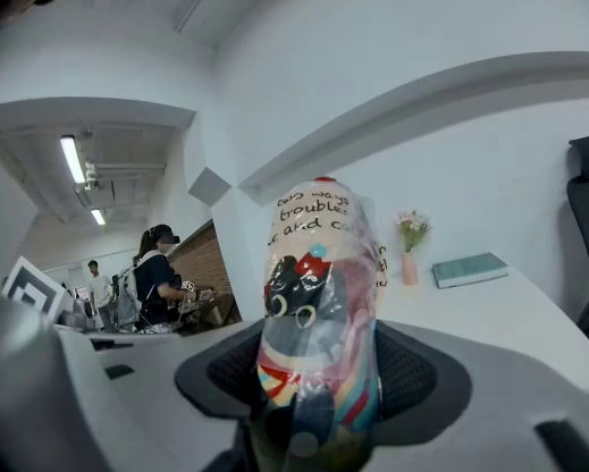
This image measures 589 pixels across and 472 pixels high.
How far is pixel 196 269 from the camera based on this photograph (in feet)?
7.905

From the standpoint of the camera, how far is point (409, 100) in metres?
0.497

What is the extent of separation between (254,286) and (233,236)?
14.64 inches

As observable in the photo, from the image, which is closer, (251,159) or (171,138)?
(251,159)

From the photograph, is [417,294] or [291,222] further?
[417,294]

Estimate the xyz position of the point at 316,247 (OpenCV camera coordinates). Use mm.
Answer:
(10, 6, 81)

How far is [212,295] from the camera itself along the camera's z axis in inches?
82.66

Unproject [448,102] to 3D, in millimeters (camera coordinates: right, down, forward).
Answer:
(602, -553, 416)

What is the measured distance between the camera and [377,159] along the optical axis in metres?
0.668

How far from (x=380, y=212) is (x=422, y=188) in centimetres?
20.9

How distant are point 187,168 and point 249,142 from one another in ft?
1.984

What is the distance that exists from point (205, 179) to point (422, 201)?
4.120ft

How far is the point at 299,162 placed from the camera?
0.947 metres

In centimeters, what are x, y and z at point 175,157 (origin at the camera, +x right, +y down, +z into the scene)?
(-175.4, -113.2, 214.2)

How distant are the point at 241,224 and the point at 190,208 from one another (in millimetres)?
1204

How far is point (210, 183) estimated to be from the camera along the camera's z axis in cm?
110.9

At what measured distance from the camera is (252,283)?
43.36 inches

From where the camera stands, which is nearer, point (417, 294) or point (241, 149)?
point (417, 294)

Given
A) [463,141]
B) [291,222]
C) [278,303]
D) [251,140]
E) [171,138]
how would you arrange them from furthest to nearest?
[171,138] > [251,140] > [463,141] > [291,222] > [278,303]

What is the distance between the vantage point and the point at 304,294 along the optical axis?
0.228ft

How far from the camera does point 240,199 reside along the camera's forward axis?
1.115m

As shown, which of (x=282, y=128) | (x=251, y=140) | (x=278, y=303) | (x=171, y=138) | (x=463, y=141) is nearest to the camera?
(x=278, y=303)

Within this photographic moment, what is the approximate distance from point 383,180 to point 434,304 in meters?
0.536
